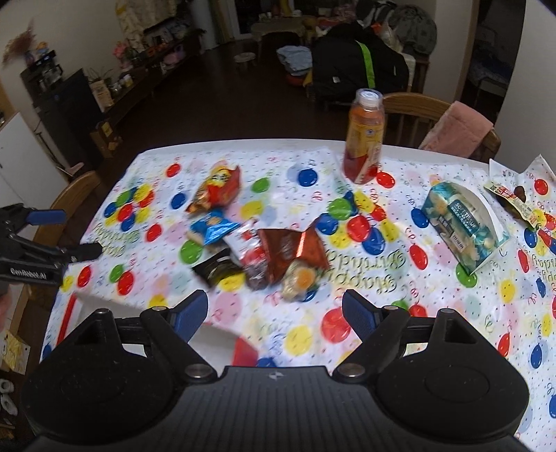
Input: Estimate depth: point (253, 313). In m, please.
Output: About 0.375 m
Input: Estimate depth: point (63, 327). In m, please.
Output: About 0.270 m
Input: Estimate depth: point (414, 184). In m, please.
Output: About 0.482 m
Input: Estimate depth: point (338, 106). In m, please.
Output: About 1.952 m
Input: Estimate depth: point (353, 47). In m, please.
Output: About 1.369 m
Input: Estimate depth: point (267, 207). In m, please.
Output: About 0.488 m
